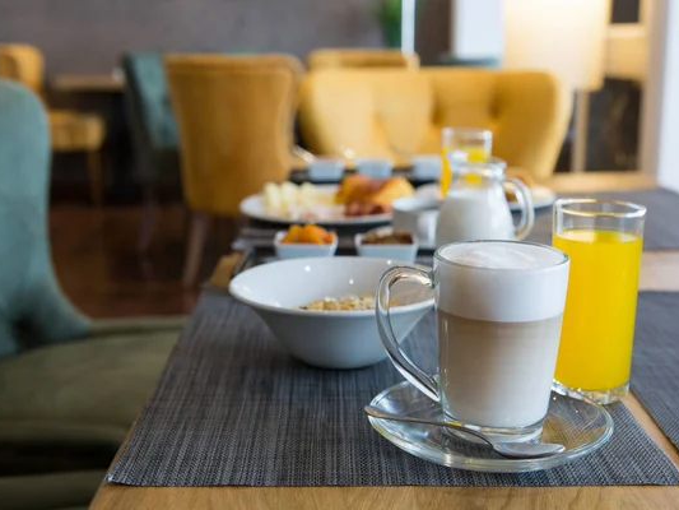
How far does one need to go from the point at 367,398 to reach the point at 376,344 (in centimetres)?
6

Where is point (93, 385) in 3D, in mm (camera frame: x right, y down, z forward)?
(-370, 197, 1289)

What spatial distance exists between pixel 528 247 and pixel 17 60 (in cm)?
497

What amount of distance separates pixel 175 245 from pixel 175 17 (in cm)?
200

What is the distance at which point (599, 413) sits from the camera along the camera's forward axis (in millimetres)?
599

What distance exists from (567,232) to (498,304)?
17cm

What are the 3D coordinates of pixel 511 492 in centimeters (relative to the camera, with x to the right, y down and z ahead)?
(10, 14, 51)

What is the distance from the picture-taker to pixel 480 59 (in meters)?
3.71

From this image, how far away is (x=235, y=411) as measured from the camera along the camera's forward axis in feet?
2.11

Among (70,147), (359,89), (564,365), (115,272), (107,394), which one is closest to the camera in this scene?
(564,365)

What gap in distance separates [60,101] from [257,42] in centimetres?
137

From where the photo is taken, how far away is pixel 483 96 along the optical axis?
2668mm

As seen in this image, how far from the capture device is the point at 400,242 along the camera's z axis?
1.05 metres

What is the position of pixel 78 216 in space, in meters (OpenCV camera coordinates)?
(-1.58, -0.24, 5.19)

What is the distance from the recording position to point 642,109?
9.96ft

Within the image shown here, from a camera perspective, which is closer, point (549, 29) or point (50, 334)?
point (50, 334)

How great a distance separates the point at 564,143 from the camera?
3660mm

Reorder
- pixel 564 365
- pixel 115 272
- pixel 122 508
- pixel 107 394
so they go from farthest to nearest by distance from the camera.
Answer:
pixel 115 272
pixel 107 394
pixel 564 365
pixel 122 508

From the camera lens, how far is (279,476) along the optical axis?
54 centimetres

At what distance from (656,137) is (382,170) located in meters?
1.59

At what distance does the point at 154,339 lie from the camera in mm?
1476

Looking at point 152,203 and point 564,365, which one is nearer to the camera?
point 564,365

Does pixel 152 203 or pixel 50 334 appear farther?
pixel 152 203
